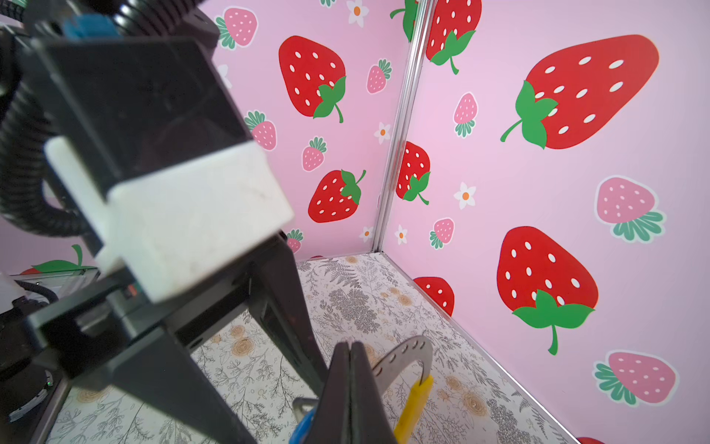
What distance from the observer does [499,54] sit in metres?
0.547

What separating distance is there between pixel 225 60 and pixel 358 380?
68.4cm

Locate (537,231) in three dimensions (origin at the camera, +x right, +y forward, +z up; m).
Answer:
(0.367, 0.490, -0.027)

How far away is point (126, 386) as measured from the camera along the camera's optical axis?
3.27 inches

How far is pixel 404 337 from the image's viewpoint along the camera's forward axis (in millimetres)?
555

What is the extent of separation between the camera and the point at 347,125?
746 mm

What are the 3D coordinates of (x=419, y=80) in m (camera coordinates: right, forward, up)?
(0.207, 0.754, 0.385)

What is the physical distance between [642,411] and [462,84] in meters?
0.656

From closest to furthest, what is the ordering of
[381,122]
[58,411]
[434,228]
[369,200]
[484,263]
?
[58,411], [484,263], [434,228], [381,122], [369,200]

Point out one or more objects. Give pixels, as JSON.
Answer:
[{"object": "keyring", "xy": [403, 357]}]

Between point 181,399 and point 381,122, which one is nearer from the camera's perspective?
point 181,399

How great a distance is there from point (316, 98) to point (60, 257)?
69.1 cm

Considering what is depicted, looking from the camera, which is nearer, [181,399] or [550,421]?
[181,399]

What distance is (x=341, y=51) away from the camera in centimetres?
66.6

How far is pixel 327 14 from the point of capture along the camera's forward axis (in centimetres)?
62.2

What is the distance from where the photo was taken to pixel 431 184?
72.6 centimetres

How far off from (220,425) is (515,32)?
0.723 meters

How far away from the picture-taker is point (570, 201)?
44.4cm
